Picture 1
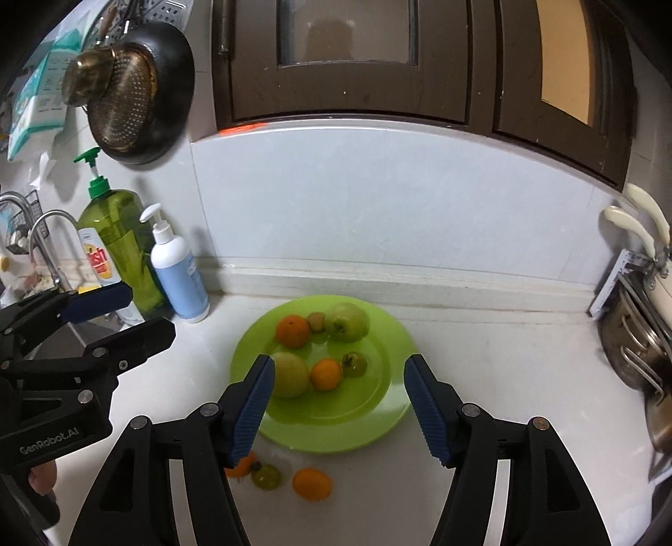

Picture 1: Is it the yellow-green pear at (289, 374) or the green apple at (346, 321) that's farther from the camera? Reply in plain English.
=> Checking the yellow-green pear at (289, 374) against the green apple at (346, 321), the farther from the camera turns out to be the green apple.
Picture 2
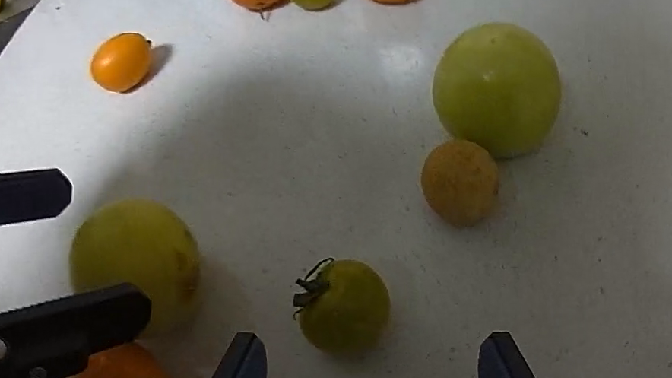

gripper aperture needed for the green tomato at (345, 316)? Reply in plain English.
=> For the green tomato at (345, 316), the width is 2.9 centimetres.
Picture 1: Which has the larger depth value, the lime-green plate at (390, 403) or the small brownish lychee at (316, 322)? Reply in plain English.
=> From the camera's viewpoint, the farther of the lime-green plate at (390, 403) and the small brownish lychee at (316, 322) is the small brownish lychee.
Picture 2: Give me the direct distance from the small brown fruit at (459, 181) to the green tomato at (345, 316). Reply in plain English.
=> The real-world distance between the small brown fruit at (459, 181) and the green tomato at (345, 316) is approximately 5.8 centimetres.
